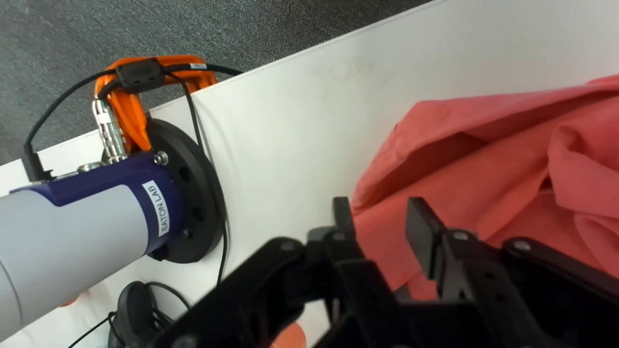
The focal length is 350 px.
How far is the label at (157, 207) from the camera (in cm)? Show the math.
Actual size ≈ 5.3 cm
Opposite edges: (149, 180), (166, 233)
Size in pixels = √((166 - 149)² + (233 - 180)²) = 56 px
Depth = focal length · actual size / size in pixels = 350 · 5.3 / 56 = 33.1 cm
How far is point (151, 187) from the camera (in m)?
0.331
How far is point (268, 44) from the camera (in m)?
1.122
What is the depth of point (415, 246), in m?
0.156
